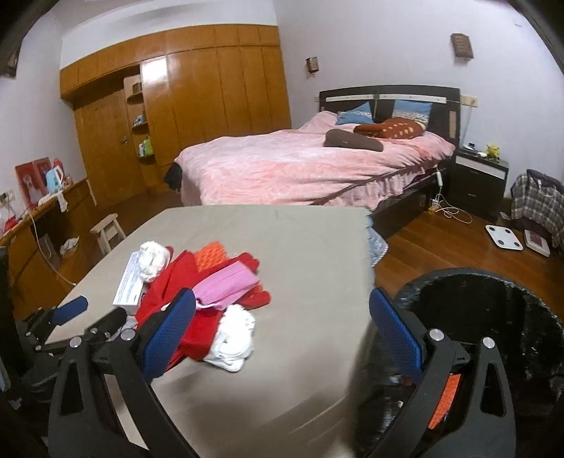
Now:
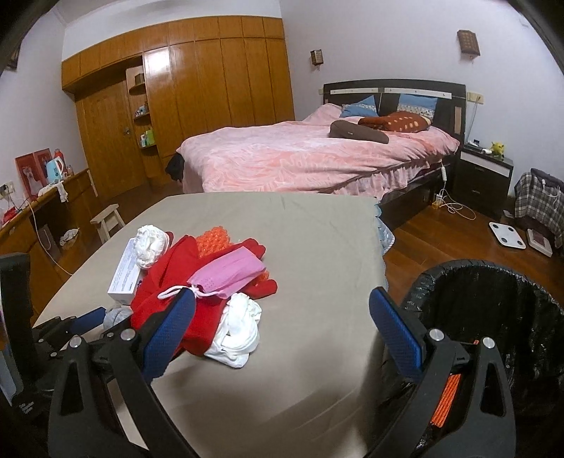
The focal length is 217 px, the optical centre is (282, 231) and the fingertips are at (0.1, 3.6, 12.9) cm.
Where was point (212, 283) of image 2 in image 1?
[210, 295]
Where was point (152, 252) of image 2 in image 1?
[154, 267]
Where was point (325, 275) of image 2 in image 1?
[316, 286]
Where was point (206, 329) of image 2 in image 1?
[204, 337]
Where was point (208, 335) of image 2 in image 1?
[206, 342]
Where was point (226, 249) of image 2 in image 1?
[222, 264]
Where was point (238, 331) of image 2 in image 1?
[234, 338]
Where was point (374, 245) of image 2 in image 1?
[363, 256]
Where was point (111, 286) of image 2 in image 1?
[116, 297]
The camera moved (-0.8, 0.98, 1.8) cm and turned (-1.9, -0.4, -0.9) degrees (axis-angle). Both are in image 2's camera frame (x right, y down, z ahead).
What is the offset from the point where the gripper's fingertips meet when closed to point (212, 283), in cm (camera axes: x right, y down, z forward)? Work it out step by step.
Same point in image 1: (210, 295)
Lens distortion: small
With the camera's turn undone = (210, 295) rotated by (1.9, 0.4, 0.9) degrees = (211, 286)
Parallax in y = 286 − 283 = 3 px, too small to triangulate
Estimated depth ≈ 18.1 cm
Right of the camera ≈ -6.2 cm
Down from the camera ≈ 4.6 cm
Offset = (right, down, depth) − fingertips = (-6.2, 4.6, 18.1) − (0.1, 3.6, 12.9) = (-6.3, 1.0, 5.2) cm
Between the fingers? no
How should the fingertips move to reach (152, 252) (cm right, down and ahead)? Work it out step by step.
Same point in image 1: (154, 267)
Lens distortion: too large to triangulate
Estimated depth ≈ 21.2 cm
Right of the camera ≈ -14.8 cm
Down from the camera ≈ 2.4 cm
Offset = (right, down, depth) − fingertips = (-14.8, 2.4, 21.2) − (0.1, 3.6, 12.9) = (-14.9, -1.2, 8.3) cm
Between the fingers? no
